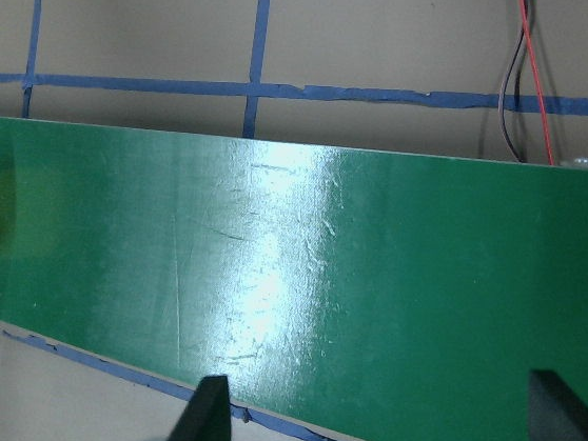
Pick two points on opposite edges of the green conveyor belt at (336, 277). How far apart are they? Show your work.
Actual size ≈ 14.7 cm
Edge pixels: (323, 425), (349, 150)
Size in pixels = √((349 − 323)² + (425 − 150)²) = 276 px
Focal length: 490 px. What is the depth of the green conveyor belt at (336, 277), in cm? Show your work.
Depth = focal length × actual size ÷ size in pixels = 490 × 14.7 ÷ 276 = 26.1 cm
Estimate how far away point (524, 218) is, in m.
0.226
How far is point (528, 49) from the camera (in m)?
0.288
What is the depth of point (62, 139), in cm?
33.6
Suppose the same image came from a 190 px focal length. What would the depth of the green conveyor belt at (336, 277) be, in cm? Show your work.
Depth = focal length × actual size ÷ size in pixels = 190 × 14.7 ÷ 276 = 10.1 cm
